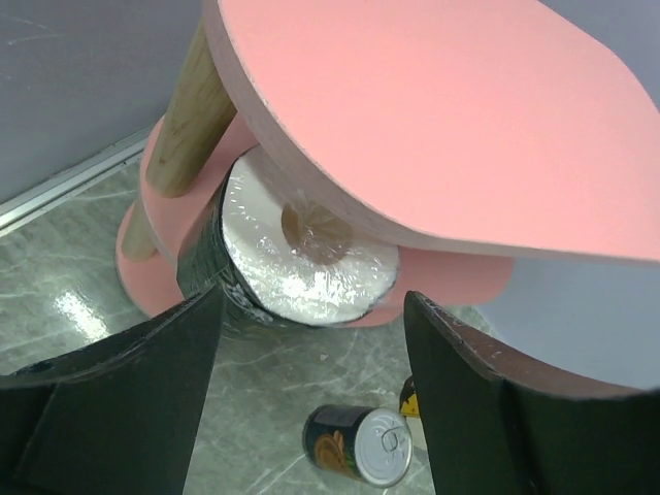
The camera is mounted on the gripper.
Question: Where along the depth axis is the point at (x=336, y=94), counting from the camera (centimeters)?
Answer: approximately 14.2 centimeters

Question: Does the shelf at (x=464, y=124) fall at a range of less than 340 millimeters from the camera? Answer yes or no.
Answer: yes

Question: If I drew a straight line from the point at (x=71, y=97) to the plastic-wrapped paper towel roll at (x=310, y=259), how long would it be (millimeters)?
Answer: approximately 291 millimeters

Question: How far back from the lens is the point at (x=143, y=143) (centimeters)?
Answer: approximately 47.9 centimeters

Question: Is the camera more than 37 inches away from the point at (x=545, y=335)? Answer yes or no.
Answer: no

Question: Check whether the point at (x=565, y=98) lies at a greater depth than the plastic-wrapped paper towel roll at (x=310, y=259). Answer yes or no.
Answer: yes

